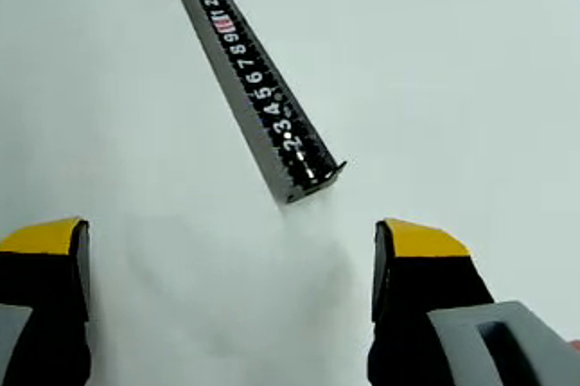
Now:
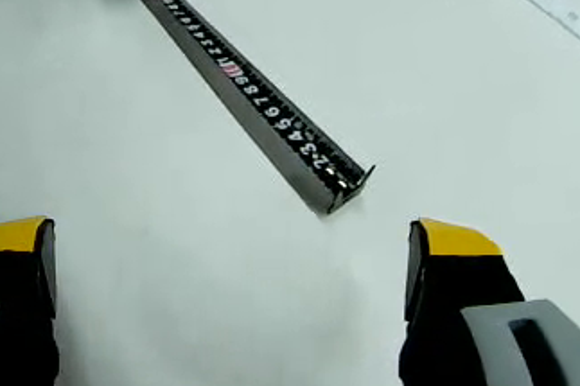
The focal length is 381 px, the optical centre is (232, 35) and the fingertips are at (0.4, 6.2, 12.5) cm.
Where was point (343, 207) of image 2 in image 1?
[308, 197]
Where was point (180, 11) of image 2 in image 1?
out of view
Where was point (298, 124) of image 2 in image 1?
[279, 96]
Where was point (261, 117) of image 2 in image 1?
[239, 82]
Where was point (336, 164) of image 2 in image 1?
[308, 150]
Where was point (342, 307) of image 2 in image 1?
[305, 302]
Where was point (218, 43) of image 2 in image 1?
out of view
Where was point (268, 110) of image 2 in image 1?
[250, 75]
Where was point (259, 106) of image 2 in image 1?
[241, 70]
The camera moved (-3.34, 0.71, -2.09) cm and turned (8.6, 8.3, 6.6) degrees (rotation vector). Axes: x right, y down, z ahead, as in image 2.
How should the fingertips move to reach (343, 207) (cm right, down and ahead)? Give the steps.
Same point in image 1: (308, 197)
Lens distortion: significant, but it mostly cancels in the depth
Corrected for the turn = (308, 197) rotated by (-8.6, -8.3, -6.6) degrees = (278, 257)
Shift in x = 278 - 343 = -65 px
Pixels from centre = 278 - 232 = 46 px
Depth = (focal length * move right - pixels from centre * move ahead) / shift = (381 * (-3.34) - 46 * (-2.09)) / (-65) = (-1272.54 - (-96.14)) / (-65) = -1176.4 / (-65) = 18.1 cm
Right of the camera: about 5.8 cm
Down from the camera: about 9.1 cm
Offset = (right, down, depth) - fingertips = (5.8, 9.1, 18.1) - (0.4, 6.2, 12.5) = (5.4, 2.9, 5.6) cm
Would closing now pinch that exact spot? no
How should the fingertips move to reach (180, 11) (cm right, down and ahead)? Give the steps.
Same point in image 1: out of view, so can't triangulate
Depth: about 27.5 cm
Right of the camera = (x - centre x) * depth / focal length = (180 - 232) * 27.5 / 381 = -3.8 cm
Down from the camera = (y - centre y) * depth / focal length = (11 - 35) * 27.5 / 381 = -1.7 cm
Offset = (right, down, depth) - fingertips = (-3.8, -1.7, 27.5) - (0.4, 6.2, 12.5) = (-4.2, -7.9, 15.0) cm
Would closing now pinch that exact spot? no
